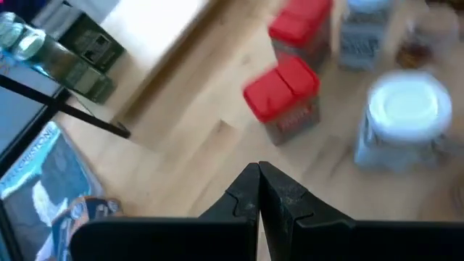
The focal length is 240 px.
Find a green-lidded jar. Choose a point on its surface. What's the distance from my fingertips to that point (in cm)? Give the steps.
Where the fingertips would meet: pixel (255, 173), depth ≈ 11.0 cm
Green-lidded jar: pixel (38, 51), depth ≈ 26.6 cm
Forward = object depth - fingertip depth = 26.6 - 11.0 = 15.6 cm
Right of the fingertips ≈ -23.5 cm
Down from the fingertips ≈ -11.2 cm
Distance = √(forward² + right² + down²) = √(15.6² + (-23.5)² + (-11.2)²) = 30.3 cm
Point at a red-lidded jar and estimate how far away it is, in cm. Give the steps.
Position in the image: (280, 95)
Edge pixels: (258, 119), (318, 79)
Size in pixels = √((318 - 258)² + (119 - 79)²) = 72 px
Physical size ≈ 6.3 cm
Depth = focal length · physical size / size in pixels = 240 · 6.3 / 72 = 21.0 cm
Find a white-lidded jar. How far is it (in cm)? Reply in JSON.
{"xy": [407, 120], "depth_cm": 14.7}
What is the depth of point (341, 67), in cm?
28.9
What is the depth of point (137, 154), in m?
0.349
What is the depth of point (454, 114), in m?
0.232
